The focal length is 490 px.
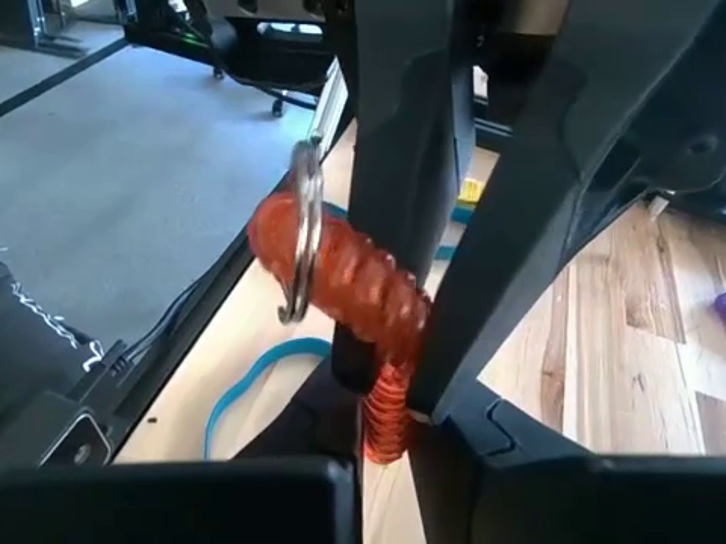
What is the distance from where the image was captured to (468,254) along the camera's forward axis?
6.8 centimetres

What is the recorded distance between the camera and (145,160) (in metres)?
1.651

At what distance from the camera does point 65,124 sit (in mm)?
1718

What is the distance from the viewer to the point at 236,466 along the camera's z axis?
35mm

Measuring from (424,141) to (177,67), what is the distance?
7.816 feet

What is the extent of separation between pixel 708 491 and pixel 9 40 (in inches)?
110.12

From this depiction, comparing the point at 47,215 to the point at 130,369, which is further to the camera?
the point at 47,215

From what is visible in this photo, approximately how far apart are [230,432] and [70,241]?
134.3 centimetres

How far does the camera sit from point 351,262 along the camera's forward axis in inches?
2.69

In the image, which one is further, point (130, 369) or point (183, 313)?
point (183, 313)

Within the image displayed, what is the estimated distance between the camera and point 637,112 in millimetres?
69

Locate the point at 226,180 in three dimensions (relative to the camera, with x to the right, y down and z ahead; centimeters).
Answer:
(-46.8, -31.2, 164.7)

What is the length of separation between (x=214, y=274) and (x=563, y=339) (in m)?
0.249

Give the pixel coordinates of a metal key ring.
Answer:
(306,227)

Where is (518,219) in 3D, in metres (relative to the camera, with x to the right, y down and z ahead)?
(0.021, -0.007, 0.067)

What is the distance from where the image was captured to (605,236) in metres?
0.441

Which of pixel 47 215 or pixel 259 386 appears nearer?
pixel 259 386

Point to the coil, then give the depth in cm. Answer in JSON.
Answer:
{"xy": [381, 405], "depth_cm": 8.1}

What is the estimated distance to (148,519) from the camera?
3.5 cm
